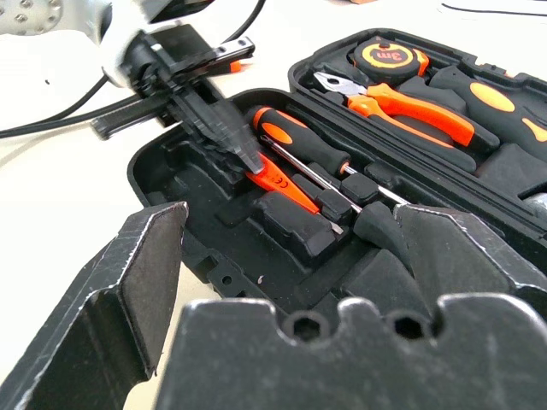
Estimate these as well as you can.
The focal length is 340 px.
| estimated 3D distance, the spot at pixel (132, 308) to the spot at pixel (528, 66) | 39cm |
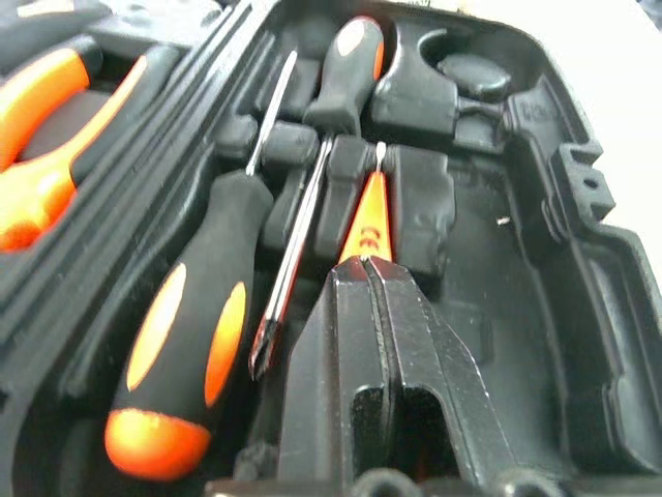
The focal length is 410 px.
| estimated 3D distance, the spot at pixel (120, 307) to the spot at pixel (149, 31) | 14cm |
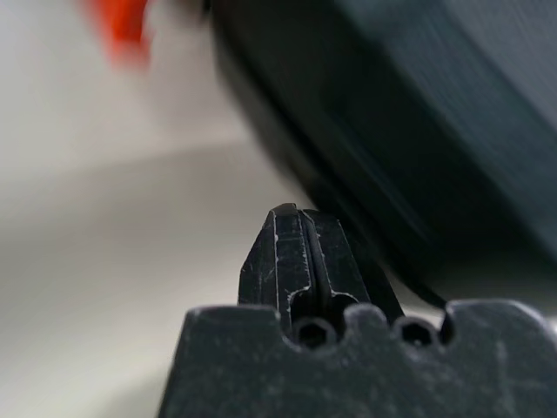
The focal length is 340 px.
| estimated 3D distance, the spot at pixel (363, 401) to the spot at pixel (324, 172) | 5cm |
